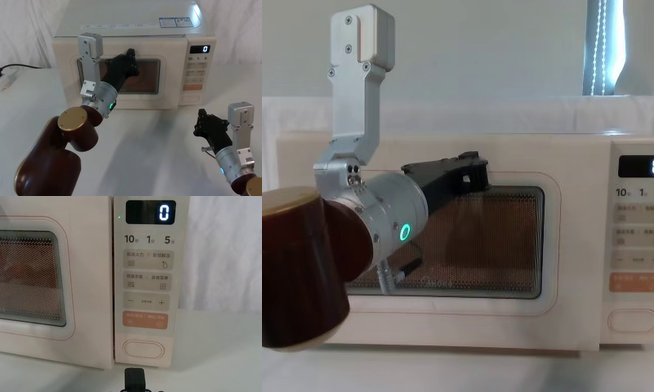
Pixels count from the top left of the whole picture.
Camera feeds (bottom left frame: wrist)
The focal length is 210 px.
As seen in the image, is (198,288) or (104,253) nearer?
(104,253)

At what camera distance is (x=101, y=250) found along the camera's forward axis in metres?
0.246

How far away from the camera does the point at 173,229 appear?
0.227 metres

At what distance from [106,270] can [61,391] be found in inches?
6.59

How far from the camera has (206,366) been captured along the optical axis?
319 mm

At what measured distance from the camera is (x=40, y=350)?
12.36 inches

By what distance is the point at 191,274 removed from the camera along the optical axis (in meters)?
0.553

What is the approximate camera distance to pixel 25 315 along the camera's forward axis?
294 mm

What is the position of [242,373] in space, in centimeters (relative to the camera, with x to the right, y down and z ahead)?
(16.7, 11.9, 30.7)

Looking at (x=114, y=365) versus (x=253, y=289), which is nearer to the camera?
(x=114, y=365)

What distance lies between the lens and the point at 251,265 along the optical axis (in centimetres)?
52.8

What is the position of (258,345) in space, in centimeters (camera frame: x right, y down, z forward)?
(23.3, 9.4, 37.9)

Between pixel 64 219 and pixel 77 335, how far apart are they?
157mm

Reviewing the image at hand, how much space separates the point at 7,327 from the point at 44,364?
80 millimetres

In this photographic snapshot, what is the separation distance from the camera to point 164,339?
0.277 meters

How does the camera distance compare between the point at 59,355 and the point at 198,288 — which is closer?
the point at 59,355

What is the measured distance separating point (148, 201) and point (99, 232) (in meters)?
0.063
